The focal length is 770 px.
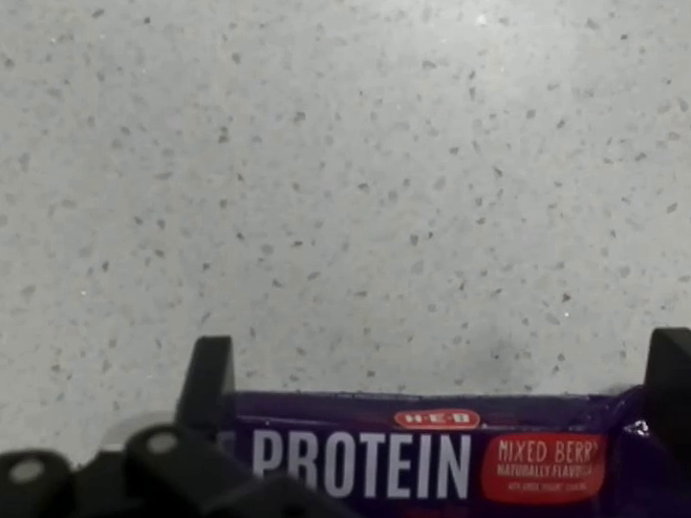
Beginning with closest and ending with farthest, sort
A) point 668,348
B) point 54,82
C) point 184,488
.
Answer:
point 184,488, point 668,348, point 54,82

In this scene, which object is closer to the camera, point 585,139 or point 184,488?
point 184,488

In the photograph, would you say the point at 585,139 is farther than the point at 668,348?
Yes

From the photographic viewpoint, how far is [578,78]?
8.23 inches

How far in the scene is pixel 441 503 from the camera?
0.651 feet

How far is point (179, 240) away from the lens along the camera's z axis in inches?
7.97

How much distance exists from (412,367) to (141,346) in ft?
0.245

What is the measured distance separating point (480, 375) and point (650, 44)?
0.099m

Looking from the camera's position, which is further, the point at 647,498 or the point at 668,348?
the point at 647,498

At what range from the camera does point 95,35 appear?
19.4 cm

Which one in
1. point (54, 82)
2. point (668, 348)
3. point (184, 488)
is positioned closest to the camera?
point (184, 488)

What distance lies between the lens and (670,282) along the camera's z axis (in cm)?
21.8

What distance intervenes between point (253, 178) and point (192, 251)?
0.025 metres

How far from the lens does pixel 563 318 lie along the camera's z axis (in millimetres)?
216

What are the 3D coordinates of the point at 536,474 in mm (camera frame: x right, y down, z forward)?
(49, 56, 201)

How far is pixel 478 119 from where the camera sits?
0.207 meters

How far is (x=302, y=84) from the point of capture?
0.660ft

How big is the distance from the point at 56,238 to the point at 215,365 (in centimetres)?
8.1

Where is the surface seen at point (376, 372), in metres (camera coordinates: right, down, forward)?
(0.008, 0.032, 0.212)

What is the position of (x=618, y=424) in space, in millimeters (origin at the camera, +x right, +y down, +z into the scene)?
(72, 44, 207)

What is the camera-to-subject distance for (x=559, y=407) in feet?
0.685

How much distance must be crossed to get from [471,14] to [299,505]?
0.152 metres
